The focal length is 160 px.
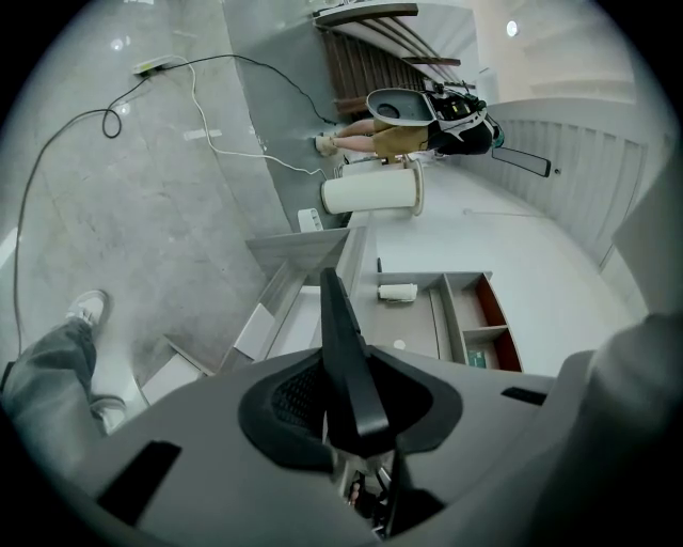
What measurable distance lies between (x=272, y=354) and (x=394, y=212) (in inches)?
73.06

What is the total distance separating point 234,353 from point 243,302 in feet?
1.377

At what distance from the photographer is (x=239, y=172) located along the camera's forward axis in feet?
2.254

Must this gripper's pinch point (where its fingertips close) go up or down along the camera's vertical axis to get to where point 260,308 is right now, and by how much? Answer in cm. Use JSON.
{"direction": "down", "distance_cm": 10.0}

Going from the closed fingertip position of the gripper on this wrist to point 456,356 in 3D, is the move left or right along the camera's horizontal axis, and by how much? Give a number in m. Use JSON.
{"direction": "right", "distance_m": 0.433}

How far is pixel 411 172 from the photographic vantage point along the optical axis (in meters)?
1.084

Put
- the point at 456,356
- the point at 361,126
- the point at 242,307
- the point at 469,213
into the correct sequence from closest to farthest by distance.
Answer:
the point at 456,356, the point at 242,307, the point at 361,126, the point at 469,213

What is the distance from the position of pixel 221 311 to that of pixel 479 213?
2.474 metres

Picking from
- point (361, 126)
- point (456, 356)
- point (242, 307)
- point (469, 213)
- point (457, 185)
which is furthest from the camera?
point (457, 185)

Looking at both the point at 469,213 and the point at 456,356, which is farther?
the point at 469,213

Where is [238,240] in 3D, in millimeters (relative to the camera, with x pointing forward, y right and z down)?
(844, -632, -190)

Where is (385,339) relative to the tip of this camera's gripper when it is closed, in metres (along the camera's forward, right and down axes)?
(0.605, 0.181, 0.258)

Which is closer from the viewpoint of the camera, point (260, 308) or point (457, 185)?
point (260, 308)

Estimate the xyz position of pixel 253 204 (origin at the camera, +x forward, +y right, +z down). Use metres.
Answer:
(0.806, -0.523, -0.390)

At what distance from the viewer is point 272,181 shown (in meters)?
0.717

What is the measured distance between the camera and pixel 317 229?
998 mm

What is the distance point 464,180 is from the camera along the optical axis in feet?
8.480

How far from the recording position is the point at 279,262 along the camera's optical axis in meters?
0.921

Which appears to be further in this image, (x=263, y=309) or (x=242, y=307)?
(x=242, y=307)

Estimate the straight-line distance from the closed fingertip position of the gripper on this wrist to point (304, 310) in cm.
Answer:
87.1

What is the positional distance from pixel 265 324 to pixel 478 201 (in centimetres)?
269.8

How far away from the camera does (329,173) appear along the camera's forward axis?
1473 millimetres

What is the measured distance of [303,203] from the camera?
101.9cm

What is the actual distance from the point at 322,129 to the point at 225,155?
1122mm

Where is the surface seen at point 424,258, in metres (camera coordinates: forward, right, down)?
(1.102, 0.572, -0.109)

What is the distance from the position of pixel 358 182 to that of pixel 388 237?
0.548 meters

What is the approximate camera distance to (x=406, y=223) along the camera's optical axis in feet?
5.071
